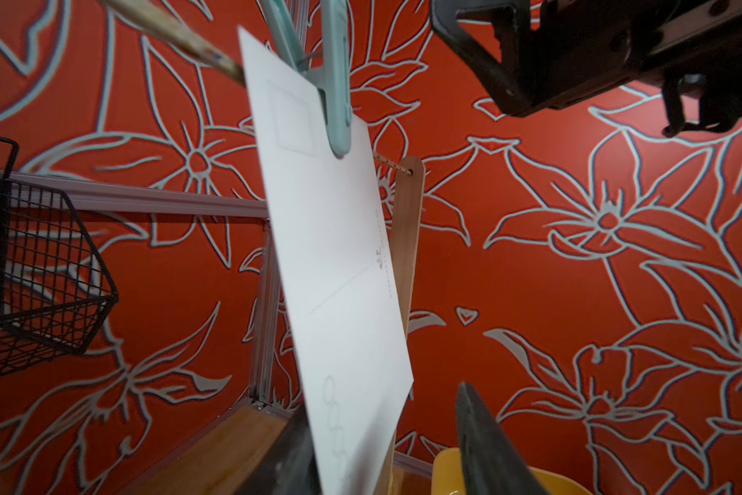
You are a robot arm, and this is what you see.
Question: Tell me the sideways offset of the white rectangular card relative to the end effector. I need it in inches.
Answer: 0.9 to the left

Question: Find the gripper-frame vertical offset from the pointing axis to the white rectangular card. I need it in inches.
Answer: 2.3 up

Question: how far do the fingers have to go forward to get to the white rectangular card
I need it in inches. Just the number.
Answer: 1.2

